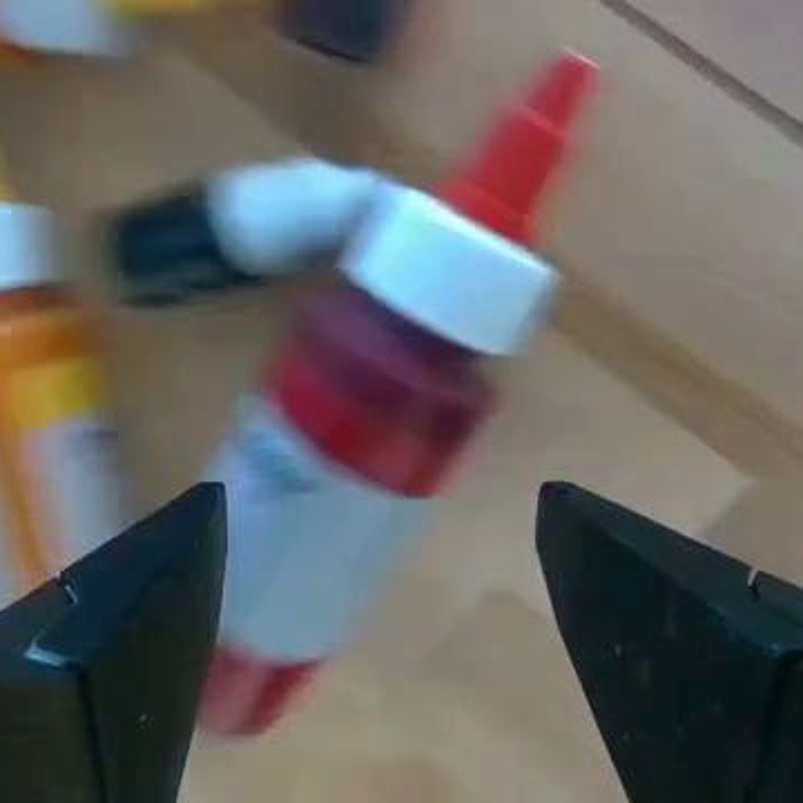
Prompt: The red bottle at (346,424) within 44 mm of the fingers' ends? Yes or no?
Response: yes

